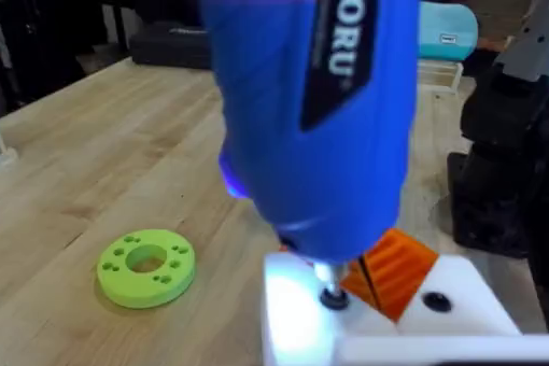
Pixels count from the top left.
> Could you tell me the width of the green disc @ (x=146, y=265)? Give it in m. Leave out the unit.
0.087
